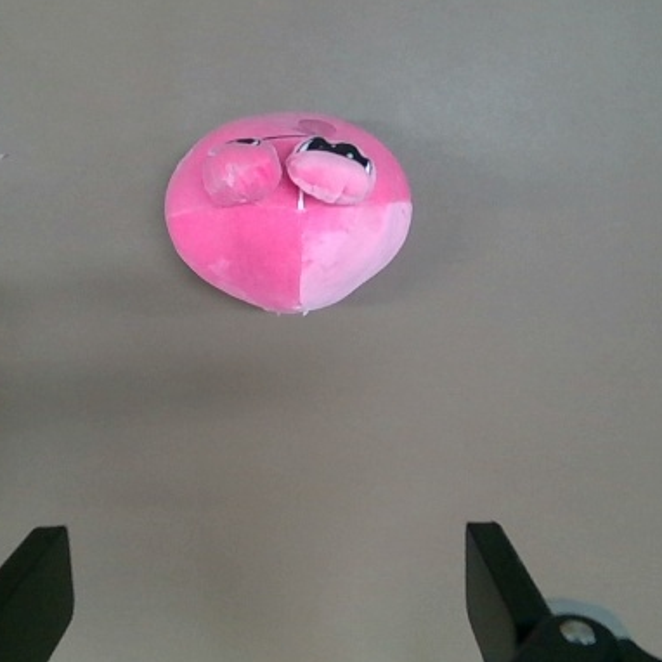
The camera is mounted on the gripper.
hand-frame displacement to the toy: Right 1 mm, then up 66 mm, then forward 308 mm.
